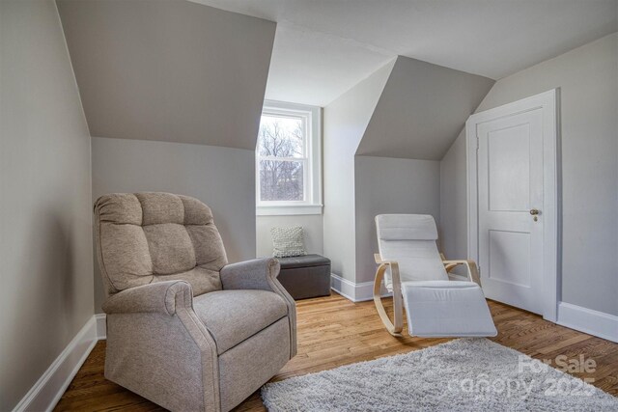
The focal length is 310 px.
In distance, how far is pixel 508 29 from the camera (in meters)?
2.11

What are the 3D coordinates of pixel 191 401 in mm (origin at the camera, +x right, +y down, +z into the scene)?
(-480, 802, 1252)

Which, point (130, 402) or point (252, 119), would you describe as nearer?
point (130, 402)

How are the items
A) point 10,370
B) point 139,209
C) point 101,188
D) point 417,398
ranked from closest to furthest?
point 10,370 → point 417,398 → point 139,209 → point 101,188

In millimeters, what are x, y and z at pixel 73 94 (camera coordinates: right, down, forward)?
(-1481, -706, 1928)

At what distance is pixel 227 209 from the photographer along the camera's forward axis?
2.64 metres

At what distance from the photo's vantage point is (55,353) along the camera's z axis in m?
1.56

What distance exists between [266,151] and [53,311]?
92.0 inches

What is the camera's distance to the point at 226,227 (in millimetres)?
2637

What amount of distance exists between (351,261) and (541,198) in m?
1.73

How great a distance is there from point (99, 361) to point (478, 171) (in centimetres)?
351

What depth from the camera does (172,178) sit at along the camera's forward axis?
245 centimetres

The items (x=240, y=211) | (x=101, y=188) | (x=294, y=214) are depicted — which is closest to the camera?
(x=101, y=188)

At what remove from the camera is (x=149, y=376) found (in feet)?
4.57

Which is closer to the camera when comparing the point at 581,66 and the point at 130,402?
the point at 130,402

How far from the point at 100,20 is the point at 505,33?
2.62 meters

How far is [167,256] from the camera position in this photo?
5.98ft

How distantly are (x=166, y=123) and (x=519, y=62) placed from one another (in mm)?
2933

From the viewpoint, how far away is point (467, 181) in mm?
3217

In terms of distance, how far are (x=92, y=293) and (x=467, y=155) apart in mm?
3570

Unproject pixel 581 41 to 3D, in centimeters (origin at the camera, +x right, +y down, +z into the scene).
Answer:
(201, -122, 225)

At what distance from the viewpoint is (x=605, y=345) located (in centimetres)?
206

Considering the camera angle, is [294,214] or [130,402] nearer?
[130,402]
